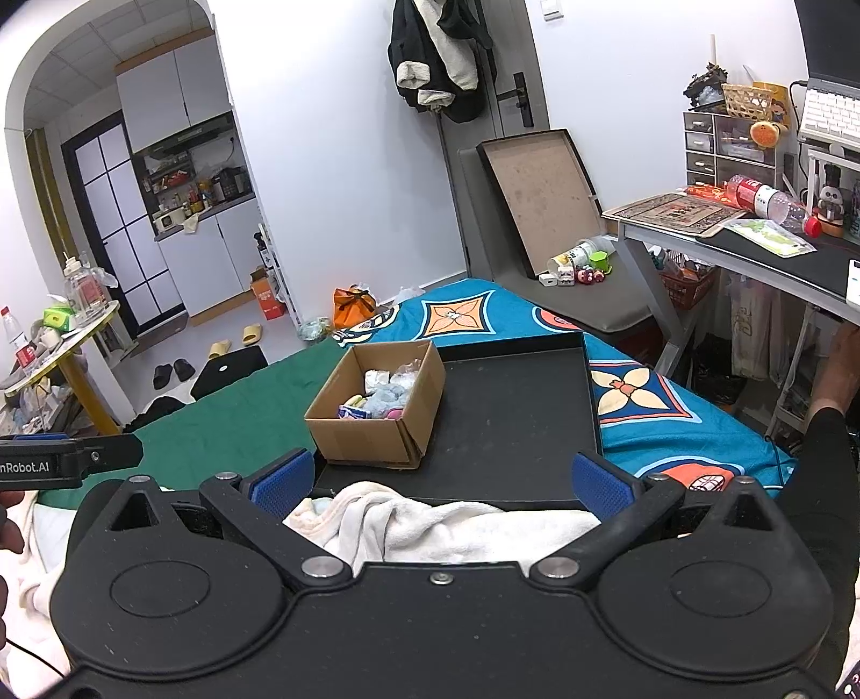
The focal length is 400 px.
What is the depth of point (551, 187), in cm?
112.3
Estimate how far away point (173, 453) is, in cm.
70.4
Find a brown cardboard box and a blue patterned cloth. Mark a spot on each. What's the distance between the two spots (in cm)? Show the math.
Brown cardboard box: at (374, 442), depth ≈ 52.8 cm
Blue patterned cloth: at (655, 426), depth ≈ 51.3 cm
Offset across the image ≈ 39.8 cm
Depth offset = 52.8 − 51.3 = 1.5 cm
Distance = √(offset across the image² + depth offset²) = √(39.8² + 1.5²) = 39.8 cm
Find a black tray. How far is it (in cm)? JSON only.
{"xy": [515, 418], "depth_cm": 60.1}
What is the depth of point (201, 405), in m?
0.844
